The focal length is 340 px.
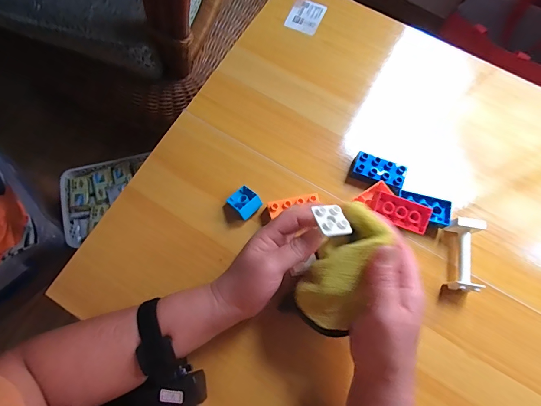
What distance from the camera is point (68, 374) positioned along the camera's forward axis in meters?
0.316

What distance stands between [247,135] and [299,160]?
0.079 metres

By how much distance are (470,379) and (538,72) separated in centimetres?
67.5

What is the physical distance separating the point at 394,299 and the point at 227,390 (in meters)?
0.212

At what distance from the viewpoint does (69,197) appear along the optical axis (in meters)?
0.804

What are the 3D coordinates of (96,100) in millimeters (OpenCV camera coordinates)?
(-424, -249, 799)

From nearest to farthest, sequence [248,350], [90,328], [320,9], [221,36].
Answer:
1. [90,328]
2. [248,350]
3. [320,9]
4. [221,36]

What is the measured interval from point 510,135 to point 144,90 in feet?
4.543

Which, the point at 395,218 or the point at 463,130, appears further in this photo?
the point at 463,130

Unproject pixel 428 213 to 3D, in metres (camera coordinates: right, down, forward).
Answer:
(0.179, 0.012, 0.405)

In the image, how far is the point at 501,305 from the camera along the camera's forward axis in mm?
425

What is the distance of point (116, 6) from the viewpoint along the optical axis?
58.8 centimetres

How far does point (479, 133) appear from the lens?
1499 millimetres

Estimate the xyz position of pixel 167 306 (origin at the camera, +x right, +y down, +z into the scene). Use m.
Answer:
(-0.105, 0.105, 0.341)

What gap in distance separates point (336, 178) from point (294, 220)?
14.2cm

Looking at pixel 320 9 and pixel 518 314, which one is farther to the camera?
pixel 320 9

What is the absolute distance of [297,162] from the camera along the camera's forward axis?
1.520 ft

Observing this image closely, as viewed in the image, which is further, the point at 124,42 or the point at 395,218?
the point at 124,42

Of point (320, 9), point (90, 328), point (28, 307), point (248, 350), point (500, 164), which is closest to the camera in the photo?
point (90, 328)

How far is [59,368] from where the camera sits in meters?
0.314

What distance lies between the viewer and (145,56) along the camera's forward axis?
0.612m

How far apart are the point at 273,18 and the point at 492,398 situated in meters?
0.566

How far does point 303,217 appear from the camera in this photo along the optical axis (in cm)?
33.8
